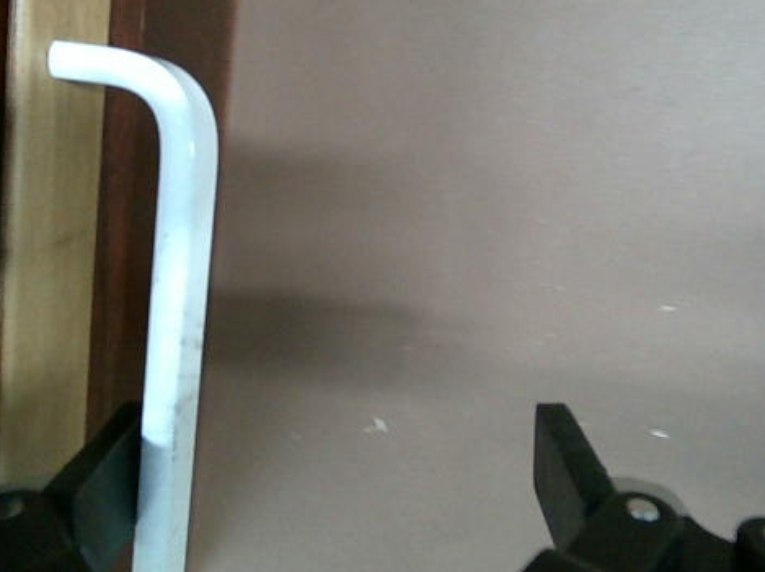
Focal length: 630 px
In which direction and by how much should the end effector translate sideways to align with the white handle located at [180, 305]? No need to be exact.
Left: 3 cm.
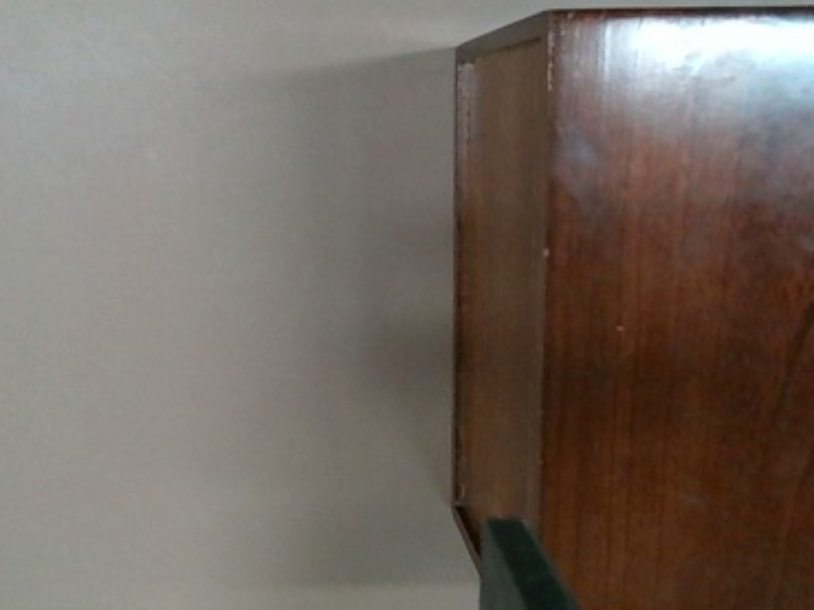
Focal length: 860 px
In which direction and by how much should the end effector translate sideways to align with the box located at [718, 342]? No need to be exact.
Right: 22 cm.
